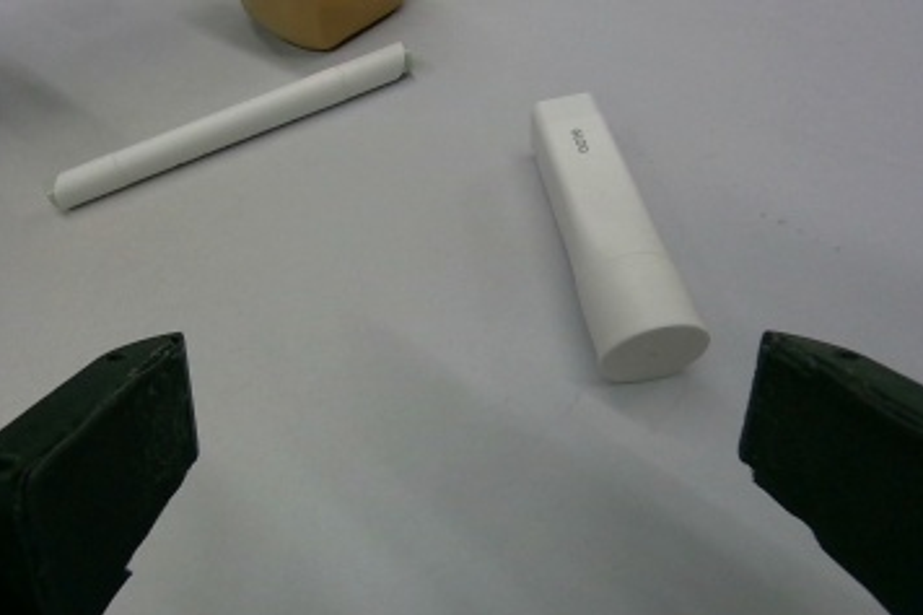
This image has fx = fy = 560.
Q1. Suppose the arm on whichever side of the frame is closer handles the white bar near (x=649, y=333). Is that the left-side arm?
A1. no

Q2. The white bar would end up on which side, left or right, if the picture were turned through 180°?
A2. left

